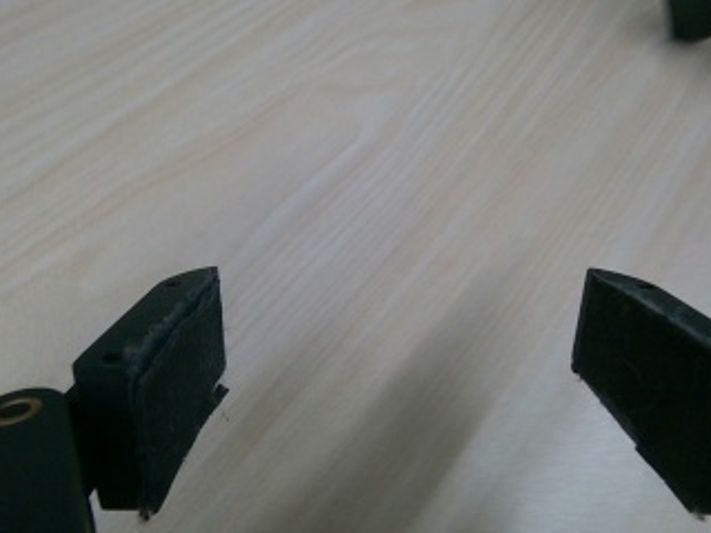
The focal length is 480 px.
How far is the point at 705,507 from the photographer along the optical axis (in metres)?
0.067

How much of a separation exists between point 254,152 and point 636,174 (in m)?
0.132

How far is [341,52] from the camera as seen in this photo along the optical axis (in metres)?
0.179

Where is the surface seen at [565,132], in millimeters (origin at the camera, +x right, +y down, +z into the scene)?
(76, -49, 173)

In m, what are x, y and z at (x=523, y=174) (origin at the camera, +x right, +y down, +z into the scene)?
(0.057, -0.031, 0.163)

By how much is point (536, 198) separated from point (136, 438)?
5.43 inches

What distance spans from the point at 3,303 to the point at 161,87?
8.3 centimetres

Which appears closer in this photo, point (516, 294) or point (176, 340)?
point (176, 340)

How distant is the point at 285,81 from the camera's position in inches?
6.69

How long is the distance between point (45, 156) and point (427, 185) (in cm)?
11.9

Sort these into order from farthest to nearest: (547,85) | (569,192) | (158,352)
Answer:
(547,85)
(569,192)
(158,352)

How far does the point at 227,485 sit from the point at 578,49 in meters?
0.201

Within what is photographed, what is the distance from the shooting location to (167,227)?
141mm

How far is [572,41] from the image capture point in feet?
0.640

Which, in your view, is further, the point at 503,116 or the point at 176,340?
the point at 503,116

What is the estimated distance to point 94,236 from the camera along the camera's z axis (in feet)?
0.453

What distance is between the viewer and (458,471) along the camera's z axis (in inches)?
4.78

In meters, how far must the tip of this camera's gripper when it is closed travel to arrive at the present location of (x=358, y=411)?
0.034

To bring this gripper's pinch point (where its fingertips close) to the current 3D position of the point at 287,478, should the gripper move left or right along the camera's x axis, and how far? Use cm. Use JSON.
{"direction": "left", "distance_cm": 2.7}

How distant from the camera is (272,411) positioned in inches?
4.85

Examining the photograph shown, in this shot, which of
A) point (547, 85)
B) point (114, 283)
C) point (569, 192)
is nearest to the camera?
point (114, 283)

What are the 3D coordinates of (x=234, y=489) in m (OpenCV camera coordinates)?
(-0.029, 0.053, 0.115)

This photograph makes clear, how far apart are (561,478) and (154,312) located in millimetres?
108

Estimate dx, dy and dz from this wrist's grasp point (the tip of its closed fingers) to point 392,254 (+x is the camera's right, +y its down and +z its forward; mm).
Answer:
(1, -11, 32)

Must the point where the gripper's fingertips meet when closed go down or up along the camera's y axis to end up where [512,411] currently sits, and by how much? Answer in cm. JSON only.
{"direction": "down", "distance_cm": 3.2}

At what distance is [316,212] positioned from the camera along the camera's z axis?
0.149 meters
